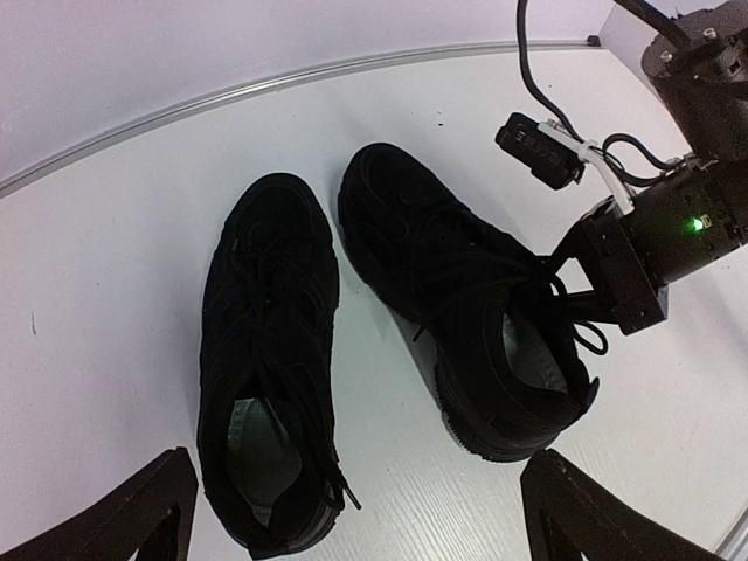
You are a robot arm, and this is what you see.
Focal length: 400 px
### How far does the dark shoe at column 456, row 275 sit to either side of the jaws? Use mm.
right: 60 millimeters

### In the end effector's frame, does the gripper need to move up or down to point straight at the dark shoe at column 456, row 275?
down

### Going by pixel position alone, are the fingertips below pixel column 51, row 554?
no

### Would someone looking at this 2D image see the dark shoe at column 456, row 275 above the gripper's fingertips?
yes

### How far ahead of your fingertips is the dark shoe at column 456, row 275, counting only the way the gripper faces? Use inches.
6.8 inches

